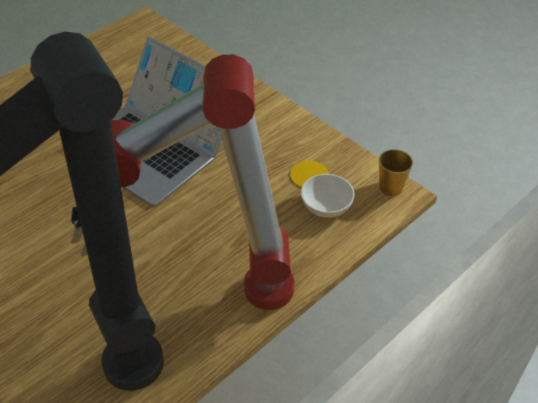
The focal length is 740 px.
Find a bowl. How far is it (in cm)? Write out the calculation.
Position in the image: (327, 195)
Endpoints: (302, 195), (354, 195)
Apparent size = 354 - 302 = 52 px
True size ~ 12.7 cm
Depth = focal length * true size / apparent size = 740 * 12.7 / 52 = 180.7 cm
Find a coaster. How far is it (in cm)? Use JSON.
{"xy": [306, 171], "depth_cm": 189.2}
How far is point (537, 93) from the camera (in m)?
3.352
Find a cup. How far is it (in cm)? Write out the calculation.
Position in the image: (397, 164)
Endpoints: (396, 149), (396, 195)
Apparent size = 195 - 149 = 46 px
True size ~ 11.2 cm
Depth = focal length * true size / apparent size = 740 * 11.2 / 46 = 180.2 cm
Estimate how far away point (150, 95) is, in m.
2.001
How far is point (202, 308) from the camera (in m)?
1.610
